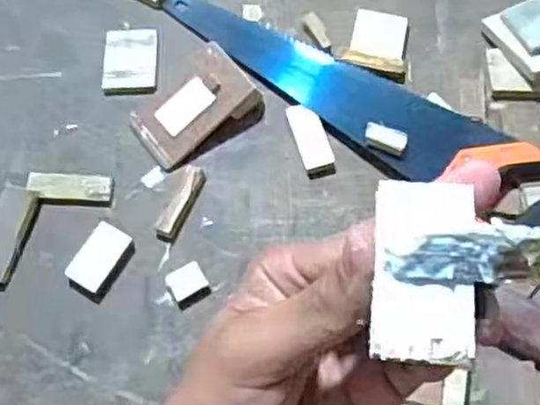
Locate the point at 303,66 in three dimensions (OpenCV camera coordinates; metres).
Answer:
(0.039, -0.158, 0.800)

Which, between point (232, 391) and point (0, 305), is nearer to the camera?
point (232, 391)

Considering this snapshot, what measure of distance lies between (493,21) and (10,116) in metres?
0.566

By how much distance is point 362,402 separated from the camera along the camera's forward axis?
0.829 ft

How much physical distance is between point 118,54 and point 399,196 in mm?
664

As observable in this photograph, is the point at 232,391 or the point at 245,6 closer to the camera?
the point at 232,391

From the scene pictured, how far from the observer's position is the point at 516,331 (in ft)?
2.245

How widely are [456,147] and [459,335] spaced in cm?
57.8

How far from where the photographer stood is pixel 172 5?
832 mm

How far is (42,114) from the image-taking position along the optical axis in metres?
0.790

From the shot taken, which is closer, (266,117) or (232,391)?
(232,391)

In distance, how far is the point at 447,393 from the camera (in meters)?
0.654

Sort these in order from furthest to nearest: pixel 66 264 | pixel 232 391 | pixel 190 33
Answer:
1. pixel 190 33
2. pixel 66 264
3. pixel 232 391

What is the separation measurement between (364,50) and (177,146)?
0.245m

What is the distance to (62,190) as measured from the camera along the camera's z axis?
764mm

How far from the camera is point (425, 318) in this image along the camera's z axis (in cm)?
19.4

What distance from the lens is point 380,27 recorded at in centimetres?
81.6

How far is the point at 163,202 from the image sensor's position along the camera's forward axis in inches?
29.56

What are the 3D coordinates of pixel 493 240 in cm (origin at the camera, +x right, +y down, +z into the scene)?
(6.1, 1.0, 18.9)

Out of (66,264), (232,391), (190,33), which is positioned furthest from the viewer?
(190,33)

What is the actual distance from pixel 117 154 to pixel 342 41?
0.291 m

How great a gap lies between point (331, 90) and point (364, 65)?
5.4cm

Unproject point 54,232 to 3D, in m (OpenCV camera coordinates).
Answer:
(-0.222, 0.029, 0.745)
